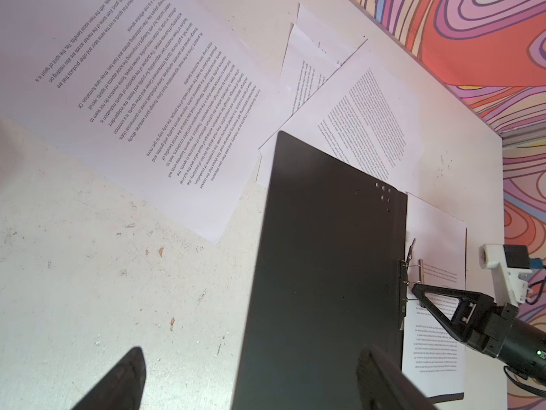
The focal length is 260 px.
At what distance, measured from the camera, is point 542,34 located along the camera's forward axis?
519 mm

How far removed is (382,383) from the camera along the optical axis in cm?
8.0

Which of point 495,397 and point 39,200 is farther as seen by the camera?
point 495,397

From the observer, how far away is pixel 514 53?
56.0 centimetres

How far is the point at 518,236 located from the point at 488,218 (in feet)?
0.518

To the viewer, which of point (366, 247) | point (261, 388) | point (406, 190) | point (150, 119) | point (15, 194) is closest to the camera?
point (15, 194)

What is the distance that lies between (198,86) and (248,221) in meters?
0.143

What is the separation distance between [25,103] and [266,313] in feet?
0.928

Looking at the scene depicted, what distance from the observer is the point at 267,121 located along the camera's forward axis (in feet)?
1.050

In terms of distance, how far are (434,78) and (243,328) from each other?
0.633m

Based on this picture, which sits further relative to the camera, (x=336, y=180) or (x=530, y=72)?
(x=530, y=72)

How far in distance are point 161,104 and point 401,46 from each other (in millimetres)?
512

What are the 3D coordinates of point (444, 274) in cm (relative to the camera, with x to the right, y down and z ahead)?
(31.6, 12.2, 52.0)

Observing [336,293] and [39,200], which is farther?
[336,293]

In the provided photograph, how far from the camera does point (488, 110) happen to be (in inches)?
28.06

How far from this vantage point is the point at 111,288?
21.1 cm

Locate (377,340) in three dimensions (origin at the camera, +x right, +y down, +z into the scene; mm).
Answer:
(150, 185, 396)

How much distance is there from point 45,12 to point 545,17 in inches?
28.08

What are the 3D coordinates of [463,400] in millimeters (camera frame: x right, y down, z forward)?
(352, 342, 518)

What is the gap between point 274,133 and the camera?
325mm

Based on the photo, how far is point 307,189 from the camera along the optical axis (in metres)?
0.344

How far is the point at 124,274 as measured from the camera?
0.218 metres

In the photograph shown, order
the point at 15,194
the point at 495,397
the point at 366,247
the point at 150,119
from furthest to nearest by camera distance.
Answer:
the point at 495,397
the point at 366,247
the point at 150,119
the point at 15,194
